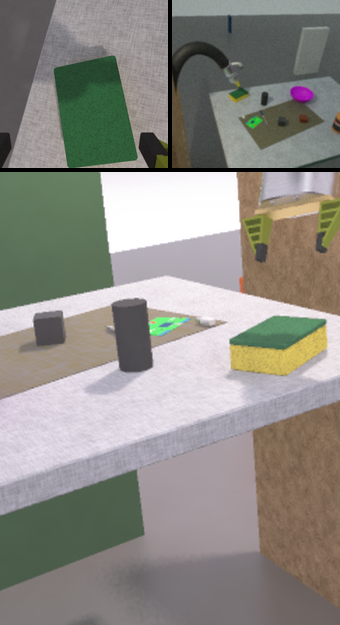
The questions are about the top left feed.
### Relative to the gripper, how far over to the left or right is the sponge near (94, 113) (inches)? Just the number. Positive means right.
0.8

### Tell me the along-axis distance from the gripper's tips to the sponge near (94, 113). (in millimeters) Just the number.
74

